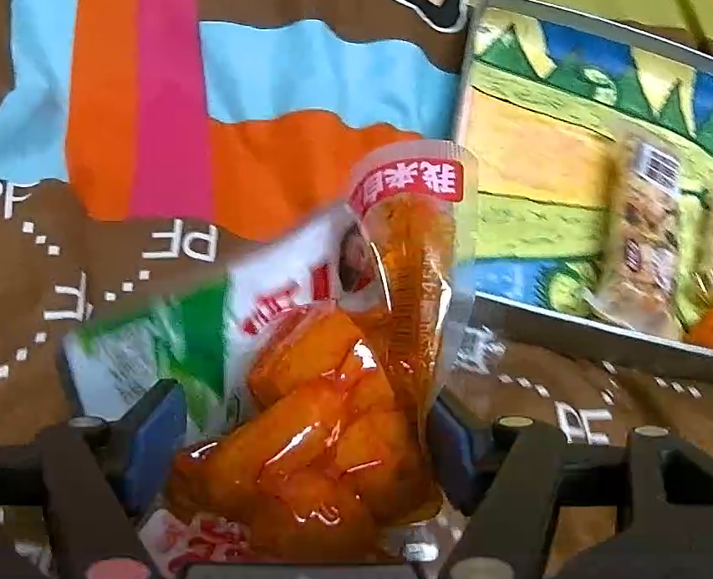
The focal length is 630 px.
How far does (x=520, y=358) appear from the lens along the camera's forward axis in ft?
0.895

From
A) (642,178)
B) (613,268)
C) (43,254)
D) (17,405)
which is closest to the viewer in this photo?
(17,405)

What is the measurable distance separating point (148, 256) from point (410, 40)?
0.216 m

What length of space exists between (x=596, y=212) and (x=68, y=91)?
1.007 feet

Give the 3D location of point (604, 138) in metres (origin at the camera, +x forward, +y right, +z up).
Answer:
(0.372, 0.163, 0.095)

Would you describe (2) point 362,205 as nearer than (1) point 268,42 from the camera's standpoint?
Yes

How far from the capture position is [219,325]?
144mm

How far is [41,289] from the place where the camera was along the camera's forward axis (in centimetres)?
20.9

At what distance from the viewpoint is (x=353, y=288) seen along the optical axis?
14.7 centimetres

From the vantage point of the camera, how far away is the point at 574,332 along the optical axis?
266mm

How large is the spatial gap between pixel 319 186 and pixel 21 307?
15.9 centimetres

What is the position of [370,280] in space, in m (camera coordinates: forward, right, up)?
(0.145, 0.003, 0.002)

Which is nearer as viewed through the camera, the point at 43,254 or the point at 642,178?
the point at 43,254

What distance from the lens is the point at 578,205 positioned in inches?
13.37

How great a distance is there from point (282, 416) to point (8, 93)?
24.4 cm

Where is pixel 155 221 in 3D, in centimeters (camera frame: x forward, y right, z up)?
(27.6, -9.3, 3.1)

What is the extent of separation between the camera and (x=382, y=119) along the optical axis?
340mm

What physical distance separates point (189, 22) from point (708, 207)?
34.0cm

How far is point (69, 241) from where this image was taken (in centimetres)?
22.9

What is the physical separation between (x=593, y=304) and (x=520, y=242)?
0.189ft

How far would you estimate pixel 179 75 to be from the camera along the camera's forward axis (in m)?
0.322

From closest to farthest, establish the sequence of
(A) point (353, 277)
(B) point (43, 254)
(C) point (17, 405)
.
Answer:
(A) point (353, 277) → (C) point (17, 405) → (B) point (43, 254)

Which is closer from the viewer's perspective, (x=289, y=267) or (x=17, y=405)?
(x=289, y=267)
